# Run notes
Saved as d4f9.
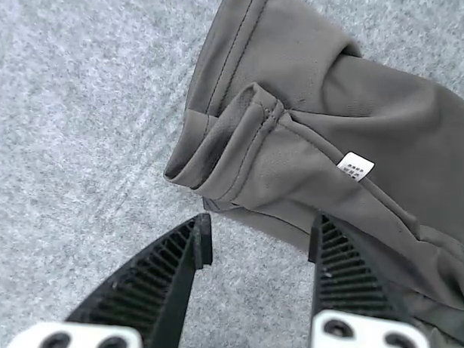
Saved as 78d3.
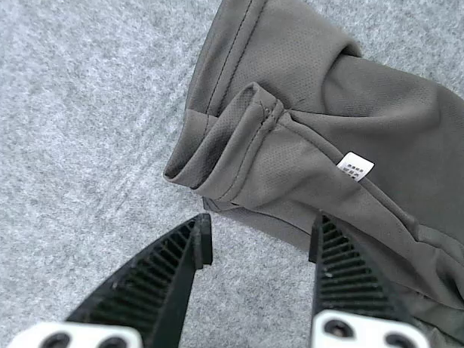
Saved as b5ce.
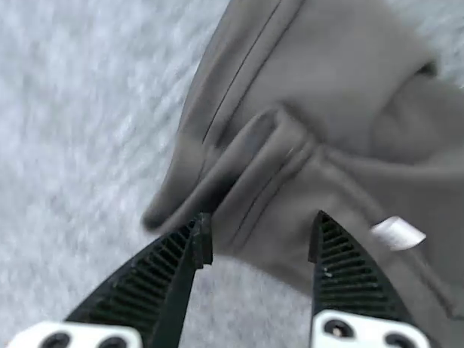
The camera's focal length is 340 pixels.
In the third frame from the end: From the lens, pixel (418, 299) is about 21 centimeters away.
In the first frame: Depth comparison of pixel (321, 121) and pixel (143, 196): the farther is pixel (143, 196).
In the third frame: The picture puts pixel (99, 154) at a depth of 15 centimeters.
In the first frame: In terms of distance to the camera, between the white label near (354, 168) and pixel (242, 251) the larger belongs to pixel (242, 251).
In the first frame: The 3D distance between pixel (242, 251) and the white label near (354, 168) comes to 9 centimeters.
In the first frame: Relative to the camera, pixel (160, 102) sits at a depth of 19 centimeters.
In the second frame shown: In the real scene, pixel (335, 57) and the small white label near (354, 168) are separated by 6 centimeters, point to point.
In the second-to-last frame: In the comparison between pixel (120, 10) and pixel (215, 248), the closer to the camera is pixel (120, 10).
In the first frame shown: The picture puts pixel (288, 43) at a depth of 18 centimeters.
